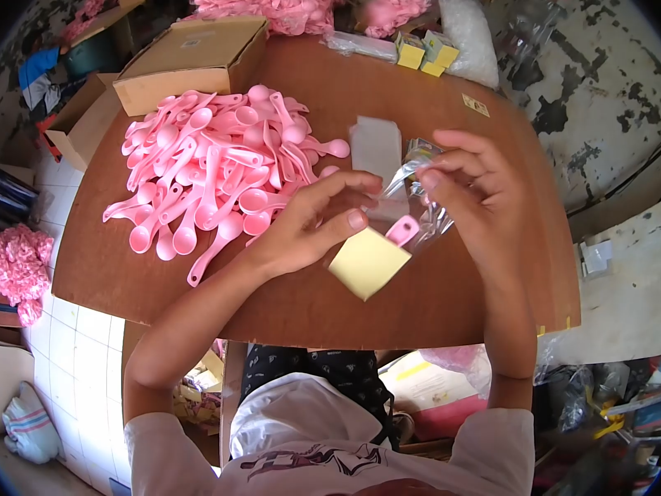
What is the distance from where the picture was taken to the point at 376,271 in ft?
0.847

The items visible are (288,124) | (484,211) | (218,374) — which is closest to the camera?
(484,211)

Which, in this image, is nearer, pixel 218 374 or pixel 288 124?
pixel 288 124

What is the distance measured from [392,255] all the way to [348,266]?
51 mm

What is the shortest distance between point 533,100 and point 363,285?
181.4cm

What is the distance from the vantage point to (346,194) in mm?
279

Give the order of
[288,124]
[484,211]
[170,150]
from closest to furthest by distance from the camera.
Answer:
[484,211] → [170,150] → [288,124]

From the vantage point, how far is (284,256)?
22.5 centimetres

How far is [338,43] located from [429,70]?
26.7 centimetres

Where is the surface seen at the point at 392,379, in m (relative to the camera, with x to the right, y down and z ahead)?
(0.292, 0.622, 1.077)

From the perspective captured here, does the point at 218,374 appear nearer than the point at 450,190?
No

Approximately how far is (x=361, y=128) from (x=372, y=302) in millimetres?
288

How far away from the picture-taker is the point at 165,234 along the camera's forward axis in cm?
30.7

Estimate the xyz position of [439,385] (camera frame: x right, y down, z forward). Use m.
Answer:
(0.492, 0.616, 0.955)

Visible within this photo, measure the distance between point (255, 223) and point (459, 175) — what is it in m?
0.244

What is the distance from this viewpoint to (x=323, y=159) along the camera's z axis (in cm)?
39.1

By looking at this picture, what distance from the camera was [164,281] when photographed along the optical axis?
0.964ft

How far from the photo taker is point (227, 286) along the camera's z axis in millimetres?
231

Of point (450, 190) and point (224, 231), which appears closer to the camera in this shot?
point (450, 190)

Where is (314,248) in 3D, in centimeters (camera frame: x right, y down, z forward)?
(-1.3, 0.1, 21.3)

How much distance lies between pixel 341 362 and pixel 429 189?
0.375 metres

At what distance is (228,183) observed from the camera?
304 millimetres

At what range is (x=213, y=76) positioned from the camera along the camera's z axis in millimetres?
314
